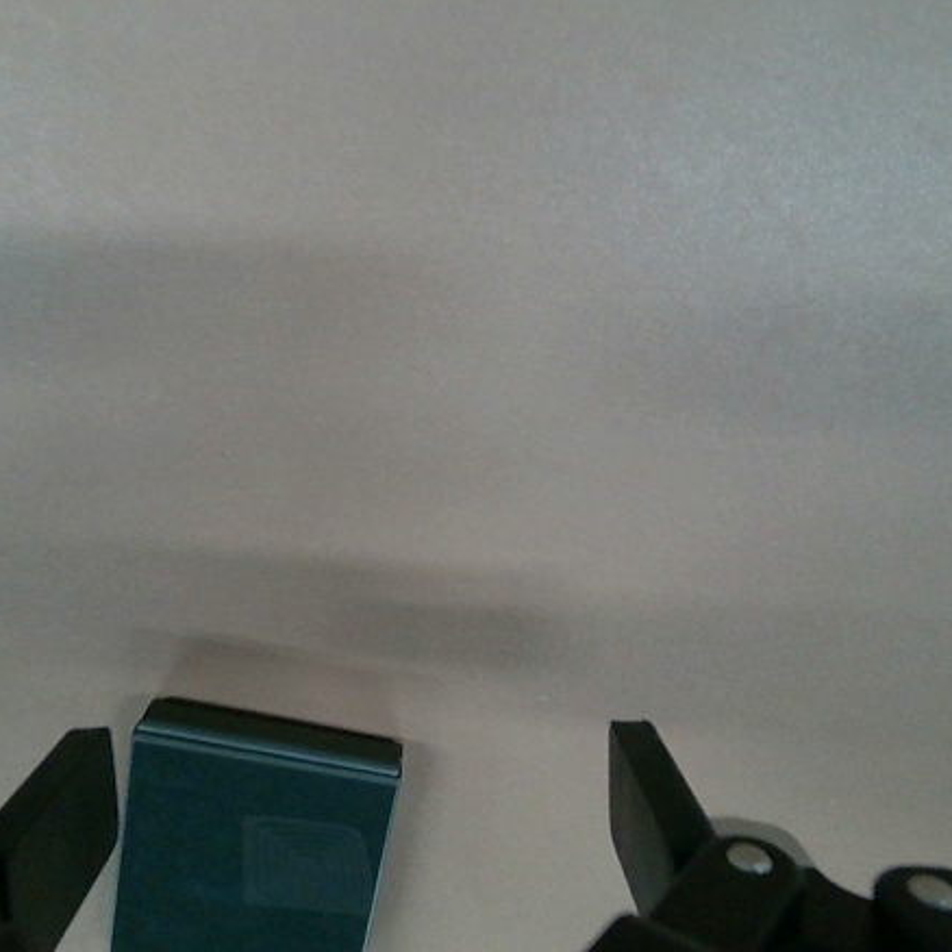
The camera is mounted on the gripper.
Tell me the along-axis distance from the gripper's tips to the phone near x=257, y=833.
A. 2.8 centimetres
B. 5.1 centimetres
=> B. 5.1 centimetres
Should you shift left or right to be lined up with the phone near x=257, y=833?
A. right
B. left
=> B. left
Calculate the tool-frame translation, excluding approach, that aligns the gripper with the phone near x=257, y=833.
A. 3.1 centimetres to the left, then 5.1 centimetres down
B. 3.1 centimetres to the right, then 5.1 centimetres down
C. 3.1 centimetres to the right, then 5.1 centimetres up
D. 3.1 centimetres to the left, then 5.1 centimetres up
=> A. 3.1 centimetres to the left, then 5.1 centimetres down
